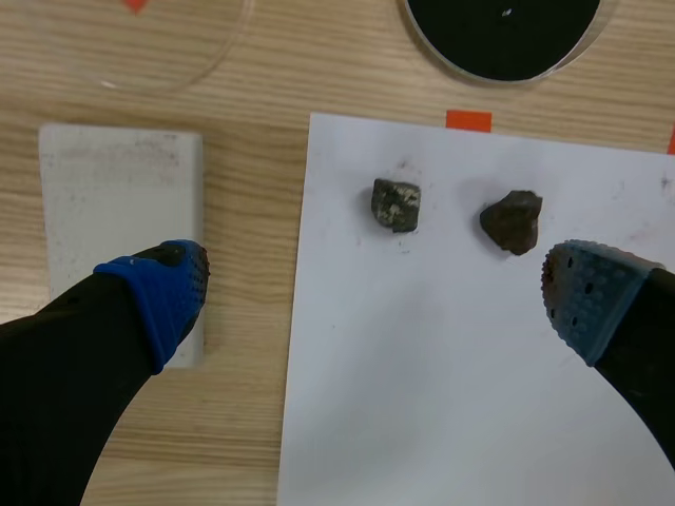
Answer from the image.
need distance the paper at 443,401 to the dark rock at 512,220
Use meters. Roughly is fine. ~0.09 m.
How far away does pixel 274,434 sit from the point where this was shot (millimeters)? ~204 mm.
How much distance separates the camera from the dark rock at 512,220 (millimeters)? ~171 mm.
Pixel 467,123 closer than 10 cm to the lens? Nope.
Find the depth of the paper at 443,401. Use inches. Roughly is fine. ~8 in.
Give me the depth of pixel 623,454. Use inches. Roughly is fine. ~8 in.
